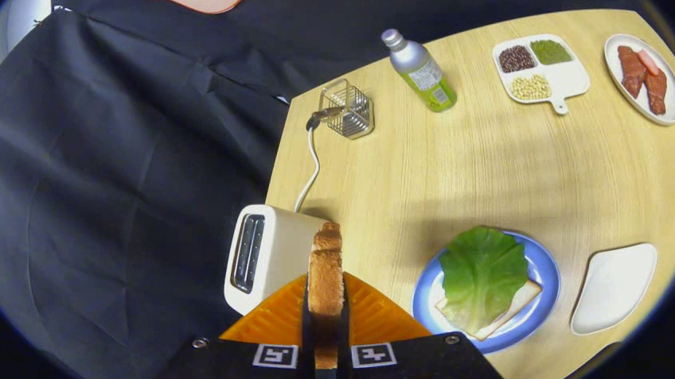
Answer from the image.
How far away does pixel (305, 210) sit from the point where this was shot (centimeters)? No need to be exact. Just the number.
60
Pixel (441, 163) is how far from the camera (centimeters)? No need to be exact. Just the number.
41
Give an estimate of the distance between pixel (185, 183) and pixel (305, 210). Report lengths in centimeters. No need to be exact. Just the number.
49
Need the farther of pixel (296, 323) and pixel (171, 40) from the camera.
pixel (171, 40)
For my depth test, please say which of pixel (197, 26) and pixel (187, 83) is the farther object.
pixel (187, 83)
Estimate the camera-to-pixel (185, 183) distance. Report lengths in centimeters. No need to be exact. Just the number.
79
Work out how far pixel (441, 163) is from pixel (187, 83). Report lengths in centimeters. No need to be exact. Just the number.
95
